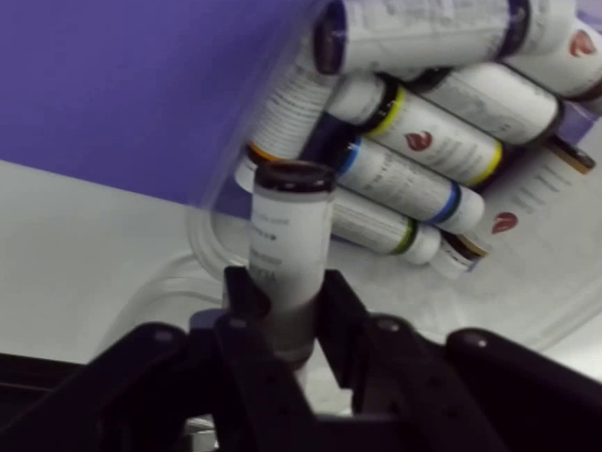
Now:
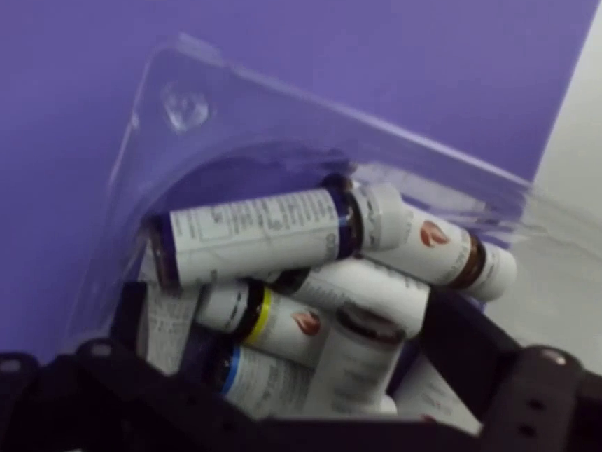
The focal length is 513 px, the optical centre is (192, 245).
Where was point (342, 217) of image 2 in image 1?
[512, 18]
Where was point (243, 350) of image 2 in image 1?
[363, 140]
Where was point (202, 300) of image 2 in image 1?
[339, 92]
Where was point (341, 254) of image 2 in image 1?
[497, 56]
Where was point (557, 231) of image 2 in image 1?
out of view
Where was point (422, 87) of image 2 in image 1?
out of view
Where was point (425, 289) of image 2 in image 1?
[551, 99]
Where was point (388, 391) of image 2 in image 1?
[479, 188]
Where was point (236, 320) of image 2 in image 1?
[366, 114]
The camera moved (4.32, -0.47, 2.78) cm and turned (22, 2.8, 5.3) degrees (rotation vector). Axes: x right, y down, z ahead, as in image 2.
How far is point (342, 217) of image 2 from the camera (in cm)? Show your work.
Same point in image 1: (512, 18)
Lens distortion: small
With the camera's turn undone = (512, 18) rotated by (-22, -2.8, -5.3) degrees = (440, 207)
Parallax in x = 440 − 342 = 98 px
Pixels from centre = 440 − 192 = 248 px
Depth = (focal length × move right − pixels from centre × move ahead) / parallax = (513 × 4.32 − 248 × 2.78) / 98 = (2216.16 − 689.44) / 98 = 1526.72 / 98 = 15.6 cm
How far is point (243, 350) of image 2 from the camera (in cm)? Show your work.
Same point in image 1: (363, 140)
Lens distortion: small
With the camera's turn undone = (363, 140) rotated by (-22, -2.8, -5.3) degrees = (333, 325)
Parallax in x = 333 − 243 = 90 px
Pixels from centre = 333 − 192 = 141 px
Depth = (focal length × move right − pixels from centre × move ahead) / parallax = (513 × 4.32 − 141 × 2.78) / 90 = (2216.16 − 391.98) / 90 = 1824.18 / 90 = 20.3 cm
